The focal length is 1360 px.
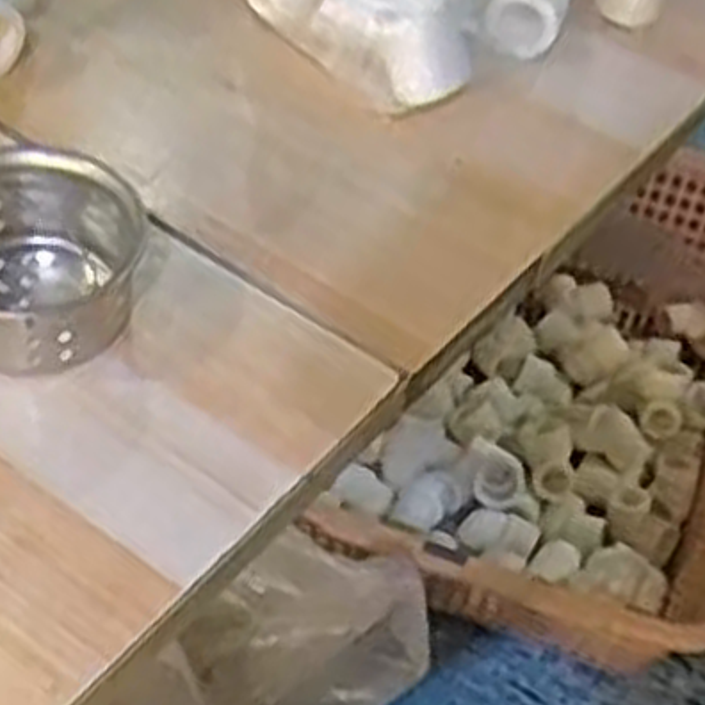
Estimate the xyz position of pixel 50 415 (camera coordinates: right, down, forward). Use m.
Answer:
(-0.095, 0.019, 0.420)

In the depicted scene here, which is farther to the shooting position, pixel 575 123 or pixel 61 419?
pixel 575 123

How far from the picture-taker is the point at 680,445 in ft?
3.276

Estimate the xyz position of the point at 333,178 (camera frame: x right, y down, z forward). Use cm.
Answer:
(-0.7, -6.4, 51.4)

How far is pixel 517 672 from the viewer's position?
91.5cm

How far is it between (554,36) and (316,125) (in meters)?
0.110

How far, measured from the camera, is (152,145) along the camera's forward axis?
515 millimetres

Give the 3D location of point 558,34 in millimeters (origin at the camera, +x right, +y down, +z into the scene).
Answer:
(82, -128, 583)

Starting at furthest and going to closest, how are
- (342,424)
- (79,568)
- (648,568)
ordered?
(648,568), (342,424), (79,568)

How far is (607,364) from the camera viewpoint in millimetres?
1052

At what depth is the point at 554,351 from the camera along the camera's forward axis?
3.537 feet

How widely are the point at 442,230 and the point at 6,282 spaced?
15.8 cm

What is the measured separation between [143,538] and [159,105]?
201mm

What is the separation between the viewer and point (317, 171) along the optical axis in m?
0.515

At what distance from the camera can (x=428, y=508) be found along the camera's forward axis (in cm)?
95.9

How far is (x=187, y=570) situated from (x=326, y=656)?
0.355 meters

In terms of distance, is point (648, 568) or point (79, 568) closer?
point (79, 568)

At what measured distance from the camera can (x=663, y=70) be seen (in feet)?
1.922

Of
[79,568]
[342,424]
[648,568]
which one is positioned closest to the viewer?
[79,568]

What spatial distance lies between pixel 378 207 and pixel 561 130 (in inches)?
3.38

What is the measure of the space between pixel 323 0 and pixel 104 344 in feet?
0.567

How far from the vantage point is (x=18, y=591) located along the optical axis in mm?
376
